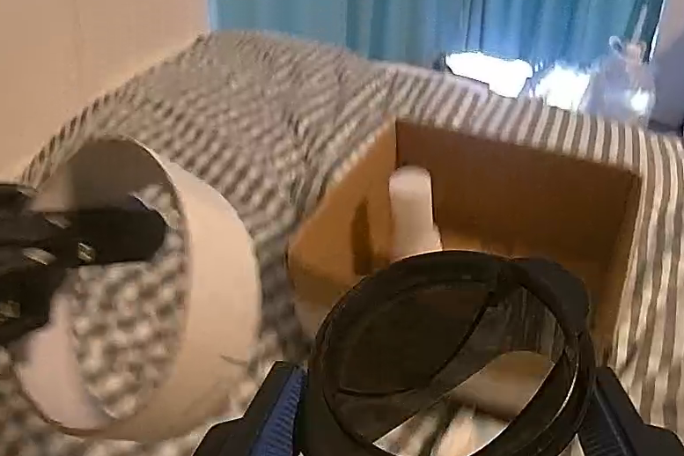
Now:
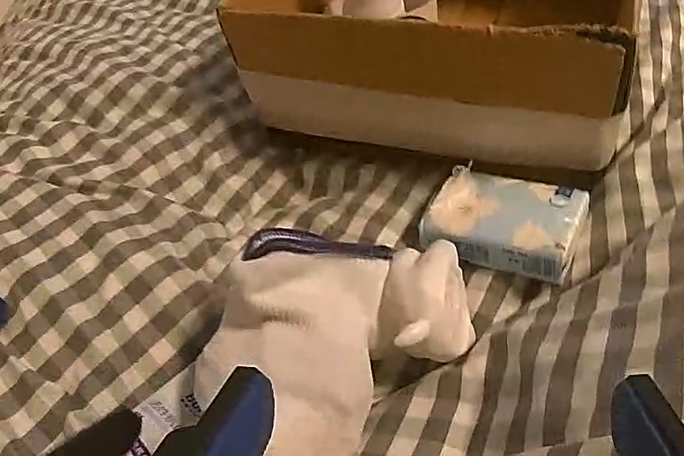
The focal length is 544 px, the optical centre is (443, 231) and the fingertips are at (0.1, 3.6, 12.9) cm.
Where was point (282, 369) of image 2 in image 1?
out of view
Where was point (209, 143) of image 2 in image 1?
[261, 351]
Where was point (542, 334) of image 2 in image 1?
out of view
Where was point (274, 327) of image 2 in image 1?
out of view
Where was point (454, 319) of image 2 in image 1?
out of view
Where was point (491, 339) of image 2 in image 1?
out of view
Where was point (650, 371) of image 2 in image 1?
out of view
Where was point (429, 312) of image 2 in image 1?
out of view
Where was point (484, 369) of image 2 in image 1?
out of view
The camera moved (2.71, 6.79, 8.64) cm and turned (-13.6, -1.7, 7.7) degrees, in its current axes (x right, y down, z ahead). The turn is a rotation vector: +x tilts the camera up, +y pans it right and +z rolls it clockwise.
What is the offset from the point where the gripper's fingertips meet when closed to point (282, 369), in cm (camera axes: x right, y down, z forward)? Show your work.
Match in image 1: out of view, so can't triangulate
Depth ≈ 16.9 cm
Right of the camera ≈ -5.3 cm
Down from the camera ≈ 4.5 cm
Offset = (right, down, depth) − fingertips = (-5.3, 4.5, 16.9) − (0.1, 3.6, 12.9) = (-5.4, 0.9, 4.0) cm
Between the fingers? no
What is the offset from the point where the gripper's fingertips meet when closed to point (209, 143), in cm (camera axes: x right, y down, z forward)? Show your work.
Match in image 1: (261, 351)
Lens distortion: too large to triangulate
Depth ≈ 30.5 cm
Right of the camera ≈ -14.2 cm
Down from the camera ≈ -5.3 cm
Offset = (right, down, depth) − fingertips = (-14.2, -5.3, 30.5) − (0.1, 3.6, 12.9) = (-14.3, -8.9, 17.6) cm
Between the fingers? no
